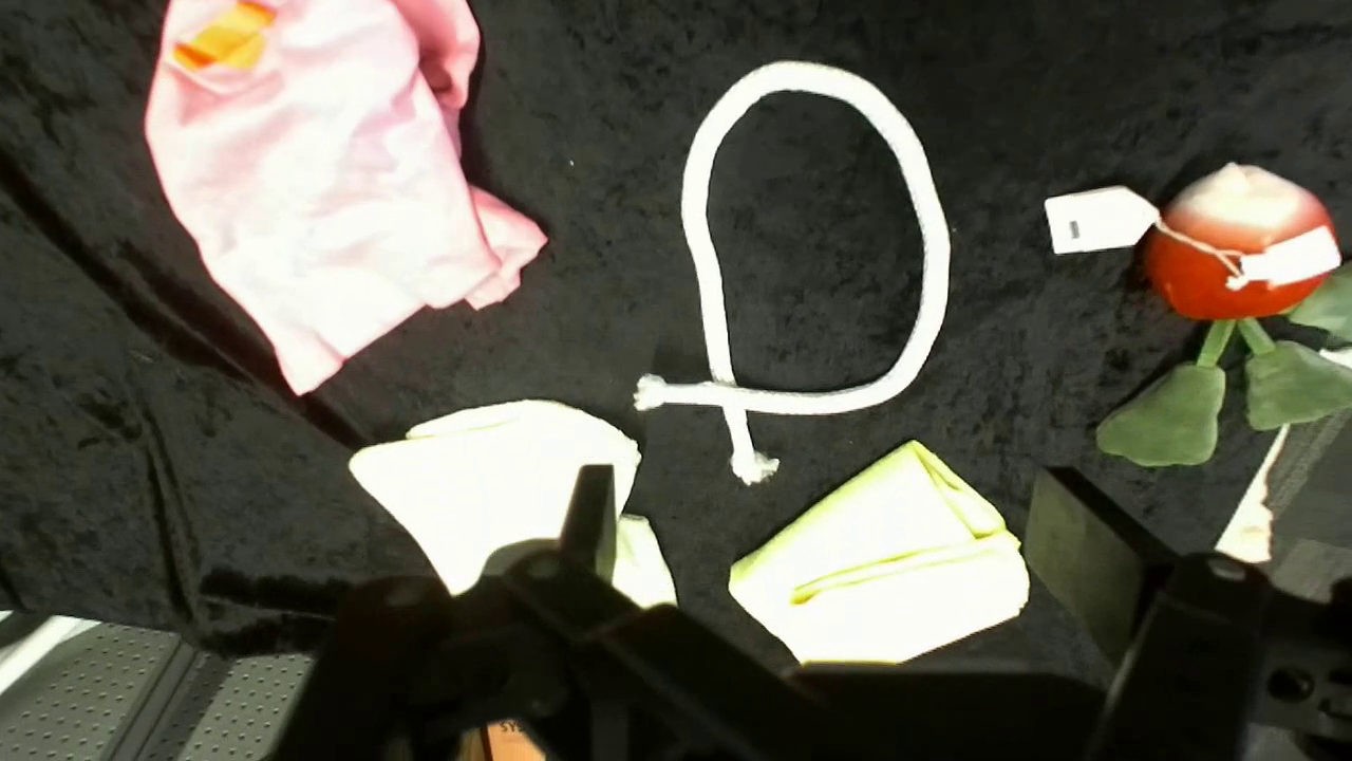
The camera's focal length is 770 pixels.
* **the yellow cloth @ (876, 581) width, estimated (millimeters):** 177
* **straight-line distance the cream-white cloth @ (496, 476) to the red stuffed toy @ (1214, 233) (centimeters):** 43.8
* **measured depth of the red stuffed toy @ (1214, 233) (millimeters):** 373
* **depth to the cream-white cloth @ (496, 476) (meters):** 0.536
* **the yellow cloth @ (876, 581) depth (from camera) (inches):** 20.9
